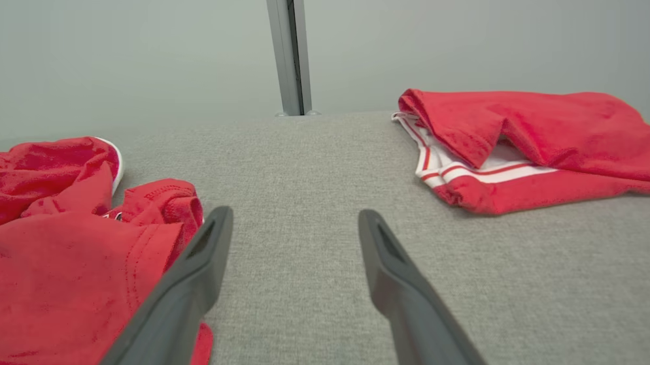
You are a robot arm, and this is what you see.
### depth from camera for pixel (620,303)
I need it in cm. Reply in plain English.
The z-distance from the camera to pixel (620,303) is 16.9 centimetres.

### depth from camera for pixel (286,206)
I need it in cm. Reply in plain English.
The z-distance from the camera to pixel (286,206) is 24.1 centimetres.

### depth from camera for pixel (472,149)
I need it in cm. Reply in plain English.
The z-distance from the camera to pixel (472,149) is 23.9 centimetres.

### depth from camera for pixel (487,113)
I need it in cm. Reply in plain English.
The z-distance from the camera to pixel (487,113) is 25.6 centimetres.

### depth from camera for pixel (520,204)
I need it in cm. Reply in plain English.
The z-distance from the camera to pixel (520,204) is 22.6 centimetres.

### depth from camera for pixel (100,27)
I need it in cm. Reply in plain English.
The z-distance from the camera to pixel (100,27) is 61.5 centimetres.

